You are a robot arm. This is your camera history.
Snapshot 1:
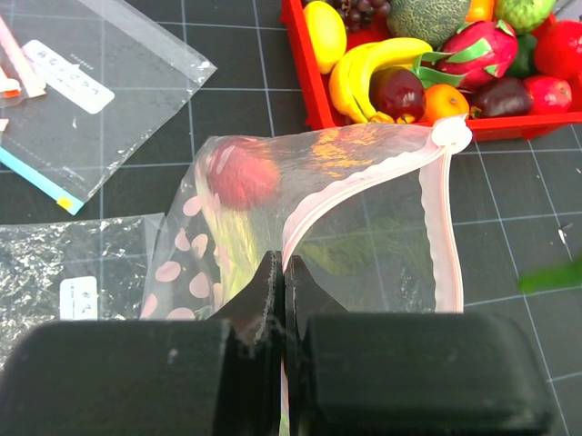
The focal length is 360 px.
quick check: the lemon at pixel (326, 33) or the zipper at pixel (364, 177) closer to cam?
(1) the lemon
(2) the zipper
(2)
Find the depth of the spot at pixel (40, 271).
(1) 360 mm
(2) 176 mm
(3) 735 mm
(1)
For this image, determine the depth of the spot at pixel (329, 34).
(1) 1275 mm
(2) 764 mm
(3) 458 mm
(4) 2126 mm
(3)
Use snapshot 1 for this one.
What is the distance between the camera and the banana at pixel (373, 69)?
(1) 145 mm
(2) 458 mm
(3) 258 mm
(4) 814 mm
(2)
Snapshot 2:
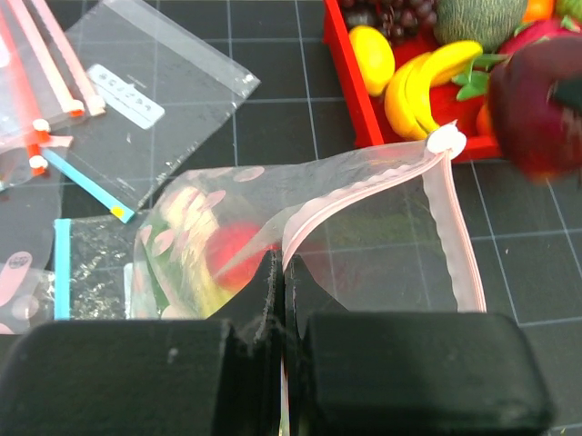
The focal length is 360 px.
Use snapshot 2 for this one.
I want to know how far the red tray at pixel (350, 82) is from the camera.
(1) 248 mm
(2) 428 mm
(2)
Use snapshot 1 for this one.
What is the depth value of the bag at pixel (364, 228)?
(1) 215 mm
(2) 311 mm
(1)
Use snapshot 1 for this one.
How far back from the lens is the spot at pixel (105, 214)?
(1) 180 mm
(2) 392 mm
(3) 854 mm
(2)
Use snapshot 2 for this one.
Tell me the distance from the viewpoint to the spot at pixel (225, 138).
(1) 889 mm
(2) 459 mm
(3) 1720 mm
(2)
